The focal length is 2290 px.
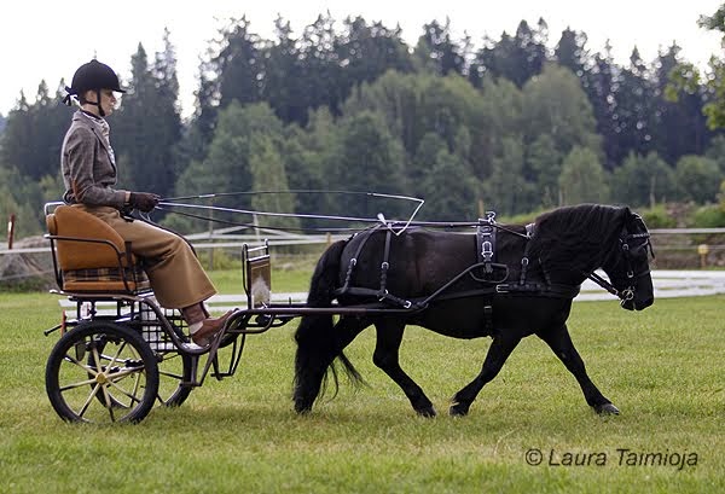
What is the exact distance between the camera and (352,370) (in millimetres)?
16984

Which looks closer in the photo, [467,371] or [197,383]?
[197,383]

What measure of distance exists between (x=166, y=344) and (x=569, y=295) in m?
2.94

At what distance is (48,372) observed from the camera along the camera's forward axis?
1550 cm

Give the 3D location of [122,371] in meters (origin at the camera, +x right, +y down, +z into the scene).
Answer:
(-1.64, 0.85, 15.66)

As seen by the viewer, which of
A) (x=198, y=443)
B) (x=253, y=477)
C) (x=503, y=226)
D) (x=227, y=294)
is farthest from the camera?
(x=227, y=294)

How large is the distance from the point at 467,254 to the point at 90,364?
2845mm

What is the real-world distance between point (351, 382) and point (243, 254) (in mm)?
2180

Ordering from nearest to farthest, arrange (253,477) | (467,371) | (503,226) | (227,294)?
(253,477), (503,226), (467,371), (227,294)

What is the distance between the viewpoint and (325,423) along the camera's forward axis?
52.0 feet

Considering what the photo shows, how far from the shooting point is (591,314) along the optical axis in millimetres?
36000

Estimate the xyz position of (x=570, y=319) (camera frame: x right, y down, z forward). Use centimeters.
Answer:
(307, 107, 3375)

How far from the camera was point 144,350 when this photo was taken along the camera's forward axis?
1565 centimetres

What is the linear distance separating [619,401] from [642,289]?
63.7 inches

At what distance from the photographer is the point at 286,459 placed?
12844mm

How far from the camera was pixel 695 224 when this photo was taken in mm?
76437

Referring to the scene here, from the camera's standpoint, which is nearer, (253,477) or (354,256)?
(253,477)

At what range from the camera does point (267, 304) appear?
1680cm

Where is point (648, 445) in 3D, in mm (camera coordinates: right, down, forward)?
(1724, 1196, 13805)

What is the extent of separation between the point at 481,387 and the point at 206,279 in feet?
6.95

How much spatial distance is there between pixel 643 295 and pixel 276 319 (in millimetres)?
2768

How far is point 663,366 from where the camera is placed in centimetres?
2153

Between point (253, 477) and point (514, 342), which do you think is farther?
point (514, 342)
